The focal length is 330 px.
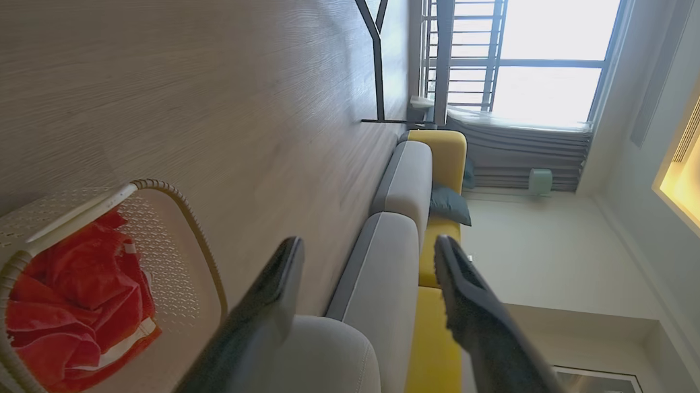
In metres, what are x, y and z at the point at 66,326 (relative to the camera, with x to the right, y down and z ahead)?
(-0.287, 0.132, 0.345)

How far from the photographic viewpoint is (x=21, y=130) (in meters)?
0.397

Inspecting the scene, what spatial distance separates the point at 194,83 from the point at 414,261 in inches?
54.71

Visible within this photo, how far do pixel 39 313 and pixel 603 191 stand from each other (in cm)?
446.6

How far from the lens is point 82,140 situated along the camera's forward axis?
0.463 metres

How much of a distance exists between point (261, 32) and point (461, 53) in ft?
10.559

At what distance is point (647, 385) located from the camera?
209.0 cm

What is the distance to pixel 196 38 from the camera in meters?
0.650

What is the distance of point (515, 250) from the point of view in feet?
9.529

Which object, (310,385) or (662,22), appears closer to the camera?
(310,385)

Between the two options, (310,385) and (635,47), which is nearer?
(310,385)

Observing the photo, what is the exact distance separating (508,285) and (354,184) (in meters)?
1.693

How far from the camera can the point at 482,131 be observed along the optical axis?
3624mm

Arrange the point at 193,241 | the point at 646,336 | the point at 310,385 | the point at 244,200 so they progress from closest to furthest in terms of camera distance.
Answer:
the point at 193,241, the point at 310,385, the point at 244,200, the point at 646,336

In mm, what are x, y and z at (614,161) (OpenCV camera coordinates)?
(2860, -389, 3307)

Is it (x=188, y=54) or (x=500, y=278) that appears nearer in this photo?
(x=188, y=54)

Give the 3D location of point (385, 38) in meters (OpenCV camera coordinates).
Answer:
(0.234, -1.050, 2.183)

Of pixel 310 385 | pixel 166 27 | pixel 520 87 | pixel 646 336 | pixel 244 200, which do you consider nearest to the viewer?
pixel 166 27

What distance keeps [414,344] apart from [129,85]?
5.830ft

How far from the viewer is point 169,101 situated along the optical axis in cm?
60.0

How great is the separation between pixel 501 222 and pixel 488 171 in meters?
0.791

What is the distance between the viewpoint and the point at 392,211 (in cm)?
205.9

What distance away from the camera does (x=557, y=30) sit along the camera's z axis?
10.246ft
